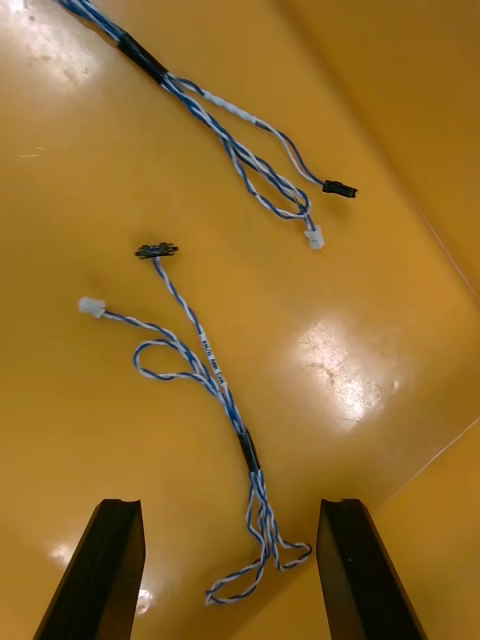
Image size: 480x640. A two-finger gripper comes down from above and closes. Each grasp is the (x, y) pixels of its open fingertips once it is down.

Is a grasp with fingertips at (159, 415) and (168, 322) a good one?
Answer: Yes

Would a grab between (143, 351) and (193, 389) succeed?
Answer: No

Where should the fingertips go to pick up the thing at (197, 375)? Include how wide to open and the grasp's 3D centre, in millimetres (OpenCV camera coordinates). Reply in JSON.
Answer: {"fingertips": [[164, 401], [174, 340]], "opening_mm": 26, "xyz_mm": [-25, 21, 158]}

